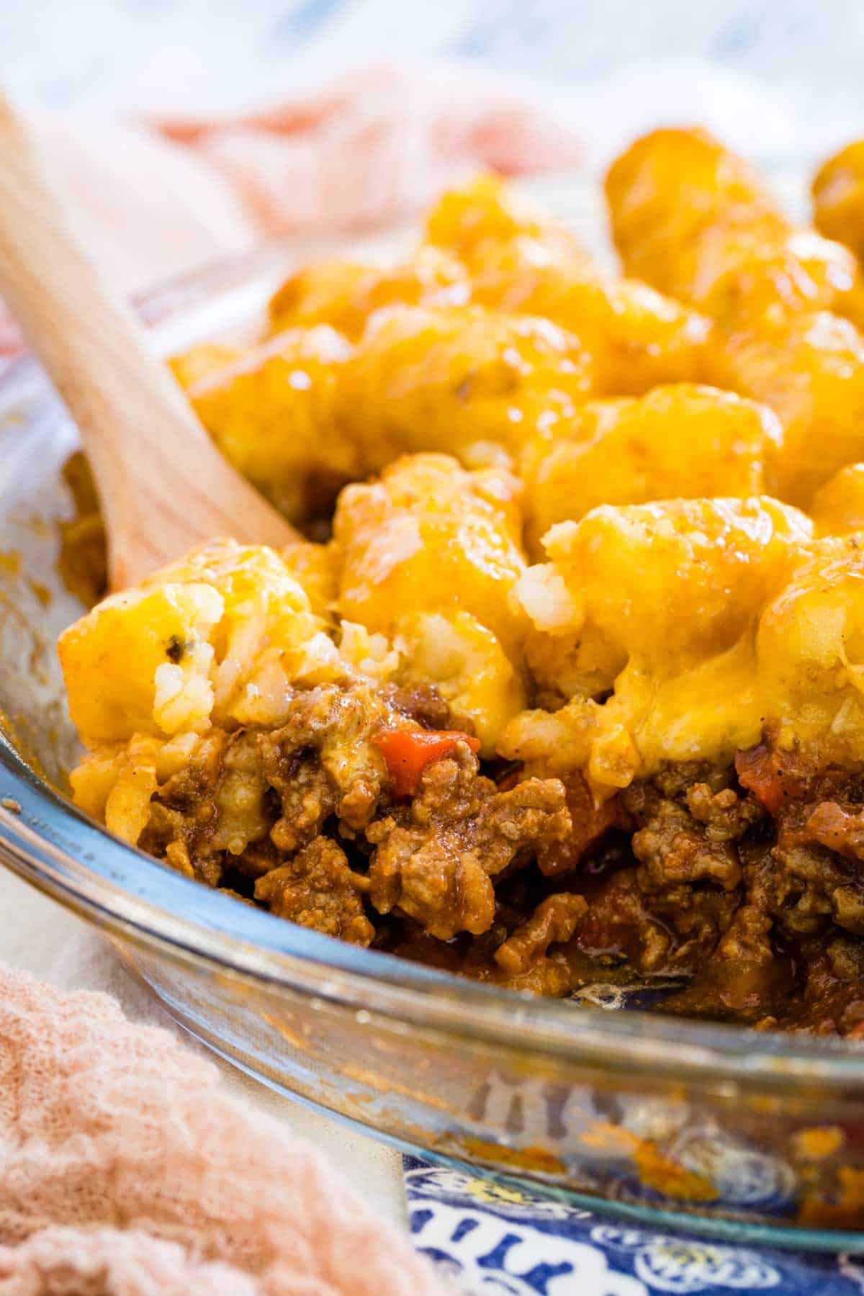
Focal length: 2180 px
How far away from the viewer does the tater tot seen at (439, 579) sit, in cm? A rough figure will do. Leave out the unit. 24
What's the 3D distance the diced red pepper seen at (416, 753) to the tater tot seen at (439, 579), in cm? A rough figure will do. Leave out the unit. 2
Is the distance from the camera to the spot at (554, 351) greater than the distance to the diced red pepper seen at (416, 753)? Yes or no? yes
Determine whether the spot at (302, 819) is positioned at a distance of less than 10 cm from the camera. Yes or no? no
